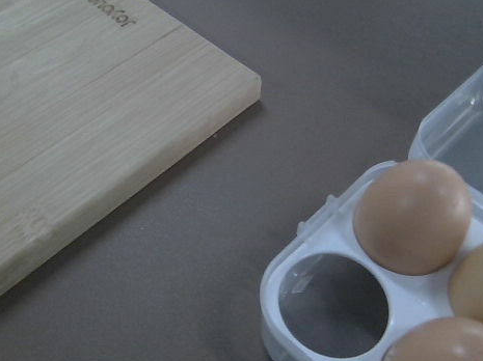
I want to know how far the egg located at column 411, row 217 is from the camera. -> 18 centimeters
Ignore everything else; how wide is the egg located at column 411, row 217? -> 4 centimeters
